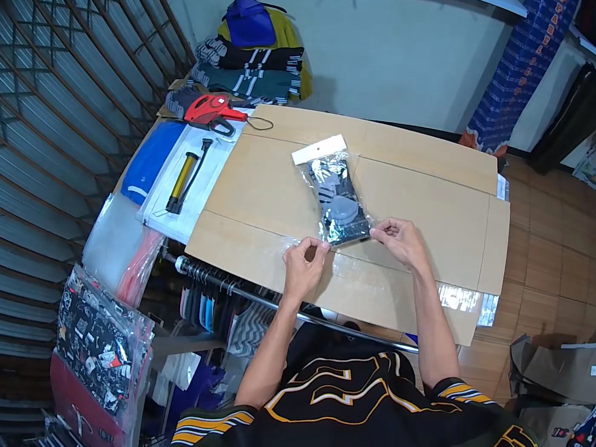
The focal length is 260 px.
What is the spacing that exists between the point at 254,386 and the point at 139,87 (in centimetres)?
192.3

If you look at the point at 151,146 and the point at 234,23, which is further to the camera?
the point at 234,23

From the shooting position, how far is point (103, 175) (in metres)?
1.433

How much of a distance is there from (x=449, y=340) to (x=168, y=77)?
2.214 metres

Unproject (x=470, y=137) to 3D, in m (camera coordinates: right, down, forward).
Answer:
(1.032, -0.517, 1.271)

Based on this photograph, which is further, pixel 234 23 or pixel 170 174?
pixel 234 23

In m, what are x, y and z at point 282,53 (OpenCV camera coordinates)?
(-0.074, -0.709, 0.931)

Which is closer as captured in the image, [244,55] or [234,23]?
[244,55]

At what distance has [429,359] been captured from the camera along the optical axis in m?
0.387

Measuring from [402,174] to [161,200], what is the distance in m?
0.681

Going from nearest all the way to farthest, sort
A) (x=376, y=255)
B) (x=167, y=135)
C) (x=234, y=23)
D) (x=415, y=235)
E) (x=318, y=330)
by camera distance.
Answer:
(x=415, y=235)
(x=376, y=255)
(x=318, y=330)
(x=167, y=135)
(x=234, y=23)

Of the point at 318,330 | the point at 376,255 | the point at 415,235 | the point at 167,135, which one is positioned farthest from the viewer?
the point at 167,135

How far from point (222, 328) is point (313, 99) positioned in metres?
1.563

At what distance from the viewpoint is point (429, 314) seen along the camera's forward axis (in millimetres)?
415

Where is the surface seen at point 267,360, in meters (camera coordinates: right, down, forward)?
(-0.060, 0.256, 0.441)

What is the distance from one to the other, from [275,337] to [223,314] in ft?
1.503

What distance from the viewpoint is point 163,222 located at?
0.695 metres

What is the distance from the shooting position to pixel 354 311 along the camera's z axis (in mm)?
521

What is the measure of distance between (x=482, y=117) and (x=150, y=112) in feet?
7.312

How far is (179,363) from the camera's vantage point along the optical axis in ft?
2.261

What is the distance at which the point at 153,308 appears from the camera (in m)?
1.040

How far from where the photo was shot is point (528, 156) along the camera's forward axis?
1.354 m

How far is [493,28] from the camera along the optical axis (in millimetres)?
845
